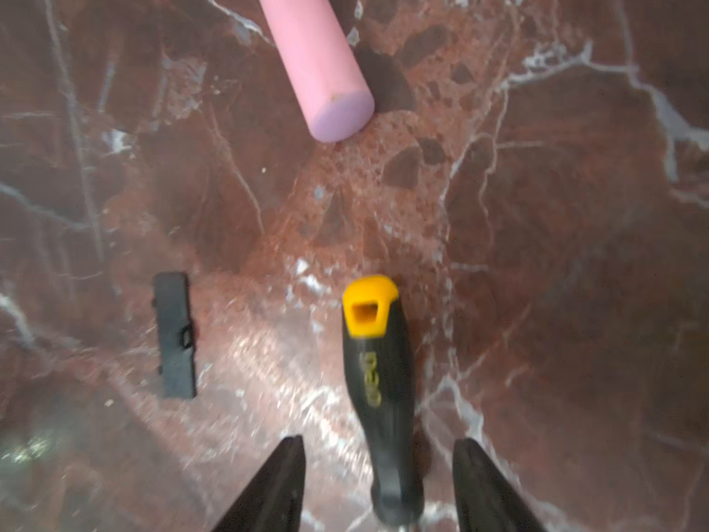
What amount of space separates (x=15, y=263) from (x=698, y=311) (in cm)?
31.3

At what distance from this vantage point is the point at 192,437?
0.158m

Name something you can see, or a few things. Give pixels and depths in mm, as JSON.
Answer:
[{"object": "flat black plate", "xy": [174, 336], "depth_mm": 157}, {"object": "black-and-yellow screwdriver", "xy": [377, 367], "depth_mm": 105}]

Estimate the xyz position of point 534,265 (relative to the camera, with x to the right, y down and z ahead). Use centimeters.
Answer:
(6.8, 0.0, 11.3)

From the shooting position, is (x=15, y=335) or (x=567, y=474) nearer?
(x=567, y=474)

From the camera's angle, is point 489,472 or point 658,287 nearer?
point 489,472

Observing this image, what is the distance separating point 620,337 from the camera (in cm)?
10.6

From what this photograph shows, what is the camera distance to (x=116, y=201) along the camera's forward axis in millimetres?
163

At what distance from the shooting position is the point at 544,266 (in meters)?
0.112

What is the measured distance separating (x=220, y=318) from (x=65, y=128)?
0.399 feet

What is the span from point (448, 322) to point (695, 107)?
0.107 meters

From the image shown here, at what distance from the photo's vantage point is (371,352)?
10.5 centimetres

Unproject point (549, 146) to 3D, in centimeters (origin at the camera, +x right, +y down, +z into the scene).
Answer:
(7.1, -4.0, 10.9)

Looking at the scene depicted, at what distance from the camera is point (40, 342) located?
0.181 metres

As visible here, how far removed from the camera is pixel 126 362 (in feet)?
0.546

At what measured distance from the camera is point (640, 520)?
0.350 feet

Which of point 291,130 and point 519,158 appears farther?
point 291,130

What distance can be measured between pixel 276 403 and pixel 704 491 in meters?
0.167
